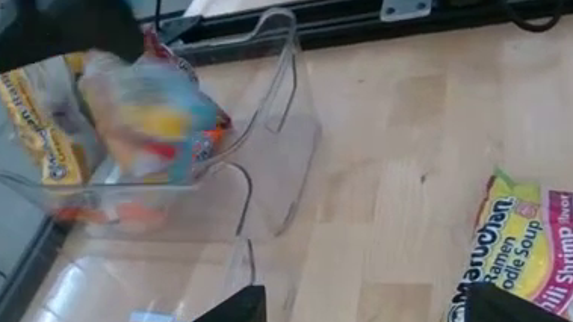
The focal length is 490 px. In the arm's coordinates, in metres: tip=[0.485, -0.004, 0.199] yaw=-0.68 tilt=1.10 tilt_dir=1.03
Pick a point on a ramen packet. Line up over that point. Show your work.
Ramen packet: at (555, 277)
Where the gripper would land: below the picture
Gap right in the picture ≈ 0.082 m
Gap up in the picture ≈ 0.094 m
Picture right, in the arm's axes = (cos(yaw), sin(yaw)) = (cos(-0.68), sin(-0.68)) = (0.778, -0.629)
Picture up, in the arm's axes = (-sin(yaw), cos(yaw)) = (0.629, 0.778)
Move = gap right × picture right + gap up × picture up = 0.082 × (0.778, -0.629) + 0.094 × (0.629, 0.778) = (0.123, 0.022) m
Goal = tip + move = (0.485, -0.004) + (0.123, 0.022) = (0.608, 0.018) m
Length of the move = √(0.123² + 0.022²) = 0.125 m
Already lined up (within 0.02 m)? 0.125 ≥ 0.02, so no
